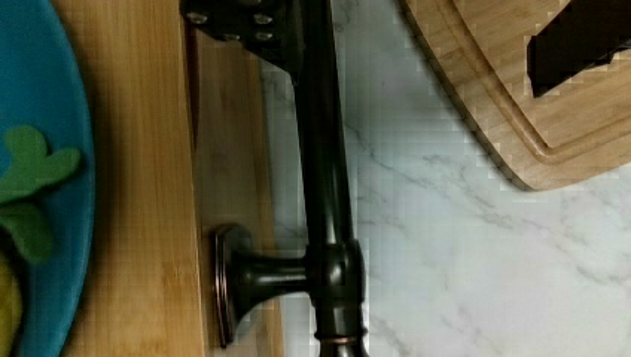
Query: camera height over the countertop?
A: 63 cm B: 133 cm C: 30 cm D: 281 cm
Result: C: 30 cm
